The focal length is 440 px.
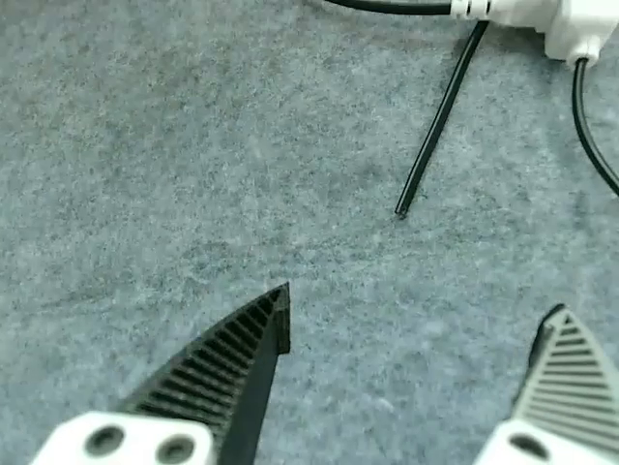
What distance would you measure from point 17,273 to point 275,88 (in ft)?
0.47

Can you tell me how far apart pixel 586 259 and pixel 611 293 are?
0.01 m

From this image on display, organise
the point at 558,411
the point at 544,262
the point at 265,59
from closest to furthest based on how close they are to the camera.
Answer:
the point at 558,411 → the point at 544,262 → the point at 265,59

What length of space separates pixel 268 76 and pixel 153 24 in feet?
0.25

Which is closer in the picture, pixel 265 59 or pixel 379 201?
pixel 379 201

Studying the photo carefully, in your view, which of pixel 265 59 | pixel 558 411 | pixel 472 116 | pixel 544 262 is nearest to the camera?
pixel 558 411

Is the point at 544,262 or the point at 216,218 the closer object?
the point at 544,262

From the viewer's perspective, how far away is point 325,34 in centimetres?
19.9

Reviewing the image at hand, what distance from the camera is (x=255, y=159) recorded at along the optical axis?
188 millimetres

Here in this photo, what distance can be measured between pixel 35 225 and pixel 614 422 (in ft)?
0.74

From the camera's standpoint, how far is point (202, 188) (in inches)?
7.46

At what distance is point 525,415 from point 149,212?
16.2 centimetres

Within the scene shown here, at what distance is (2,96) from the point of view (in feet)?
0.77

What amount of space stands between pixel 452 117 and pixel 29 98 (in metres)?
0.21

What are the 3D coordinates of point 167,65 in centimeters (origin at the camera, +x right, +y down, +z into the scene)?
(-6.9, -8.2, 21.5)

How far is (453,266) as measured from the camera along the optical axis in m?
0.16

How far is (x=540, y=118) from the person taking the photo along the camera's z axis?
0.542ft

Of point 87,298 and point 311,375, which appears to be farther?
point 87,298

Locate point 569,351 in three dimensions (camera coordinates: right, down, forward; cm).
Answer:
(5.6, 2.5, 9.4)

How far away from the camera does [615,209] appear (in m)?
0.15

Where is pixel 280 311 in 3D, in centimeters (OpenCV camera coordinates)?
(-0.8, 2.1, 11.7)

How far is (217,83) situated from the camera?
204mm

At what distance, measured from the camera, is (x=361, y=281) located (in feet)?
0.53
